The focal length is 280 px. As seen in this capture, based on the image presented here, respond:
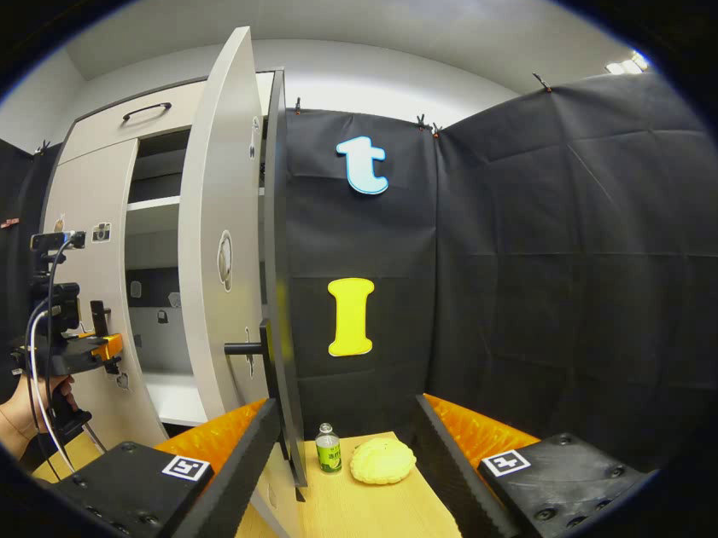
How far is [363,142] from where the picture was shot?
93.7cm

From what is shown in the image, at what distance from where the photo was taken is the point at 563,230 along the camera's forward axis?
0.591 meters

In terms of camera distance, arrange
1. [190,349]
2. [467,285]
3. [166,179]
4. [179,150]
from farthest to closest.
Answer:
[467,285]
[166,179]
[179,150]
[190,349]

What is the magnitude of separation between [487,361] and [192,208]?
88.7cm

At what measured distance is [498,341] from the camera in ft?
2.431

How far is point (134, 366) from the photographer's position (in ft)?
1.031

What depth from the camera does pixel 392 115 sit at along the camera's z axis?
1039mm

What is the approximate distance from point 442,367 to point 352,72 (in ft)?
5.091

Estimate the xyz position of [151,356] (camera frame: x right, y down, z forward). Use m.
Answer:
(-0.560, 0.267, 0.552)

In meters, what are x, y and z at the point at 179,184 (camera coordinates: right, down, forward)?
(-0.453, -0.252, 0.564)

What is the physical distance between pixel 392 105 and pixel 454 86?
586 mm

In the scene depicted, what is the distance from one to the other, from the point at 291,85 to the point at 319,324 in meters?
1.134

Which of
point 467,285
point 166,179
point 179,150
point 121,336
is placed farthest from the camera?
point 467,285

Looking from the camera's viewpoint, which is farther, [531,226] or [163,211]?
[531,226]

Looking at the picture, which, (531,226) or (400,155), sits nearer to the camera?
(531,226)

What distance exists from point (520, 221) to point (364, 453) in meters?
0.839

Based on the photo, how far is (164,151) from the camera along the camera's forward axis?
408 millimetres

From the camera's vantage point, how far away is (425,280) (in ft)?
3.190

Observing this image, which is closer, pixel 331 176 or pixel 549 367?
pixel 549 367

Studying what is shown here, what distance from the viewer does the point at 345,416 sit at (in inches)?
35.26

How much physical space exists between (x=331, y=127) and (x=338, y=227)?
1.518 feet

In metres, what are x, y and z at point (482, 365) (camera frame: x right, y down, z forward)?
(0.404, 0.347, 0.772)

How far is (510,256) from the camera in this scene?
2.417 ft
